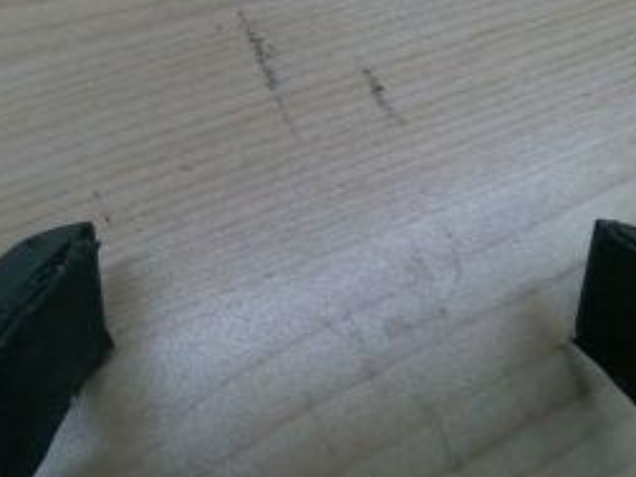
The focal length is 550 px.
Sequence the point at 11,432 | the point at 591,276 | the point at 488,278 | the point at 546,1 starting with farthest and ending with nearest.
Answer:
the point at 546,1
the point at 488,278
the point at 591,276
the point at 11,432

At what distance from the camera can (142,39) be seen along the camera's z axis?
12.3cm

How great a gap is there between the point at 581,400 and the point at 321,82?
0.082m

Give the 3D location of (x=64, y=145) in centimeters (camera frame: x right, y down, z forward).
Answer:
(-5.4, -2.0, 11.3)

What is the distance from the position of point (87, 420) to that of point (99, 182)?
46 millimetres

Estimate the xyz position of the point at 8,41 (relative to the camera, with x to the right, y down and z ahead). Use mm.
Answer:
(-72, -46, 120)

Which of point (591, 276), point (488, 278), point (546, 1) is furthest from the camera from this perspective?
point (546, 1)

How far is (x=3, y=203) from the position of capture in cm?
10.8

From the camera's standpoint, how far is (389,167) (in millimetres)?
116

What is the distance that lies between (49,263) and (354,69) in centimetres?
8.0

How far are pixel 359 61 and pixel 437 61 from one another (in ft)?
0.059

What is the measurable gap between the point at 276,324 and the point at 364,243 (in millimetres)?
24

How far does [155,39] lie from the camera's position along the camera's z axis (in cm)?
12.3

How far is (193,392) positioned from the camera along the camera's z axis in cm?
9.9

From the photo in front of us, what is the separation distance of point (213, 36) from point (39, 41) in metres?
0.040

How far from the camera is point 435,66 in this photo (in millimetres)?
125

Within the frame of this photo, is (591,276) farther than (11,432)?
Yes

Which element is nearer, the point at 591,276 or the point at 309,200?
the point at 591,276

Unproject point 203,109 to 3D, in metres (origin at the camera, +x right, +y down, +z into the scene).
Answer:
(-0.025, -0.028, 0.118)

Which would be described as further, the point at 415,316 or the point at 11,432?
the point at 415,316

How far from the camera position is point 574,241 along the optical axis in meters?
0.113

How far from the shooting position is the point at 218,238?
0.109 m

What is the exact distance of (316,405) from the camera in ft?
0.327
